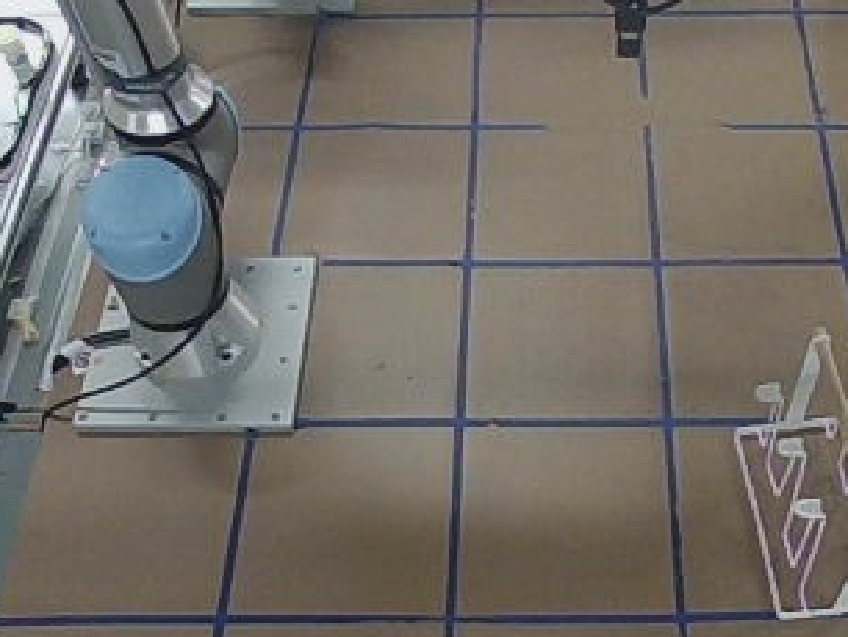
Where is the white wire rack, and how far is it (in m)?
(829, 519), 1.118 m
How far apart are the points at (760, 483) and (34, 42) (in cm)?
224.7
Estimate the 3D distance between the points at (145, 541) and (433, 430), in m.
0.335
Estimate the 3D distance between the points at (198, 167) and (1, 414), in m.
1.319
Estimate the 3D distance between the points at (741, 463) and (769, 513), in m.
0.068
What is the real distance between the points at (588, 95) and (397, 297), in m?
0.438
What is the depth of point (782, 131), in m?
1.407
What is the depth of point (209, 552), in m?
1.098
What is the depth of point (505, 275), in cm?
128.6
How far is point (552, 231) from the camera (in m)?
1.317
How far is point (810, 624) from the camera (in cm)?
105.6
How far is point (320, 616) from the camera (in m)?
1.063
